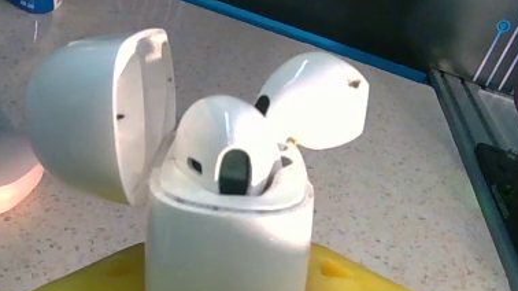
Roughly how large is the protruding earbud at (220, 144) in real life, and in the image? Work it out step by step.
Actual span: about 1.3 cm
Edge pixels: (174, 144), (277, 144)
Span in the image = 277 - 174 = 103 px
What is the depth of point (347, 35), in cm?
75.5
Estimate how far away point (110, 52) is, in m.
0.076
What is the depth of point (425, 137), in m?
0.541
